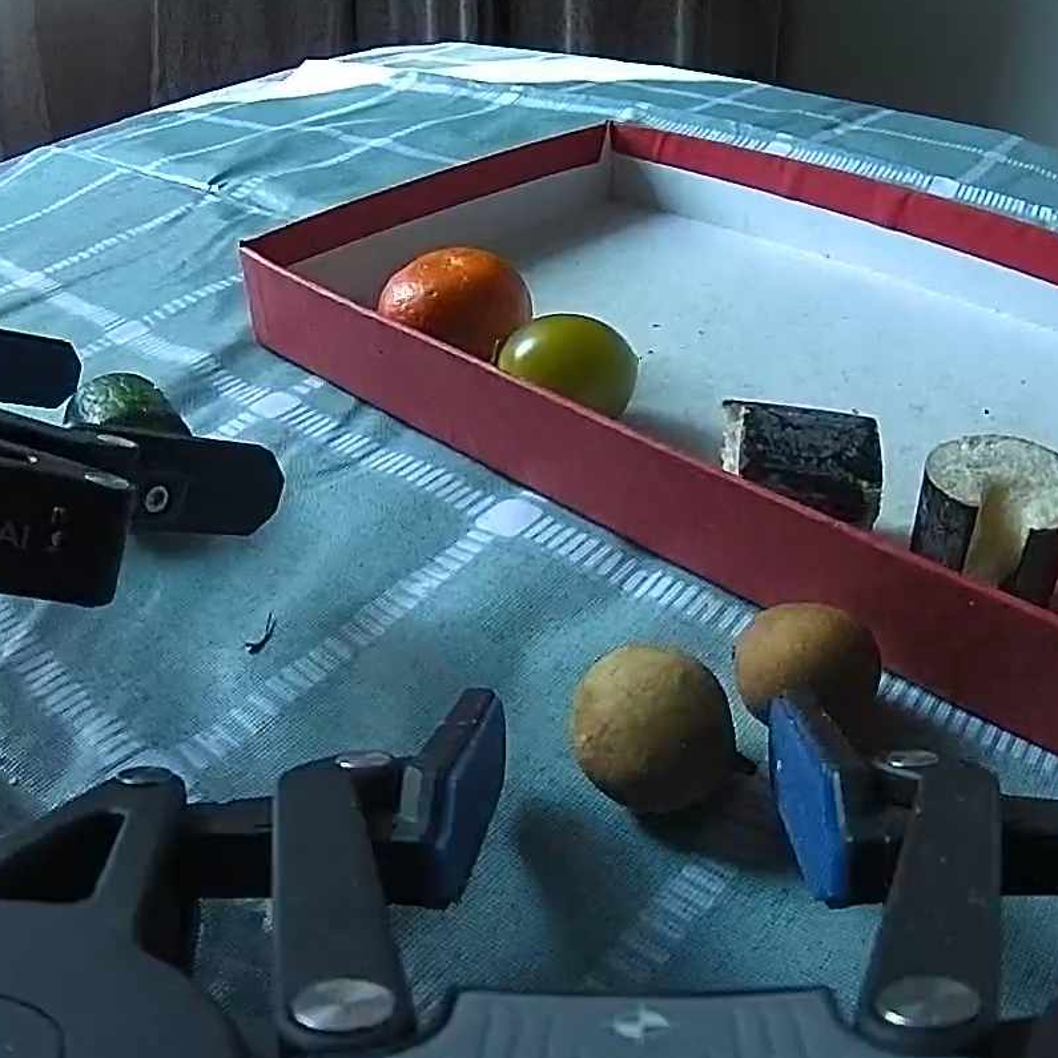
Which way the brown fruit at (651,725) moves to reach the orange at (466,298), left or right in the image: left.
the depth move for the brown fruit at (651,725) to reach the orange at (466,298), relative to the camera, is farther
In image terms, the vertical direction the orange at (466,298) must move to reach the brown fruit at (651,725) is down.
